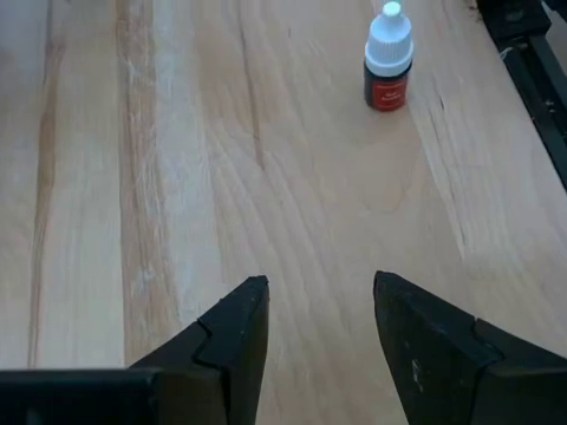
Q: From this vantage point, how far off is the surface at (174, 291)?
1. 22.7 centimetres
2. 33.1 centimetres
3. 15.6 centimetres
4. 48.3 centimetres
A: 3. 15.6 centimetres
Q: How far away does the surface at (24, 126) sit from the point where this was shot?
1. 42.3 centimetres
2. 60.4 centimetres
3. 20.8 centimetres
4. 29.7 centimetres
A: 3. 20.8 centimetres
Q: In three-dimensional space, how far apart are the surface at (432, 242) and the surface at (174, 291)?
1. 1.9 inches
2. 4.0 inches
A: 2. 4.0 inches
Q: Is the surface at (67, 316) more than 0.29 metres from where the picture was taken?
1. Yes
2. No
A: 2. No
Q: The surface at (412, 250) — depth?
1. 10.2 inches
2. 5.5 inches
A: 2. 5.5 inches
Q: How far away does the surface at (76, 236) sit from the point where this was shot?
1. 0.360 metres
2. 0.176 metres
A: 2. 0.176 metres
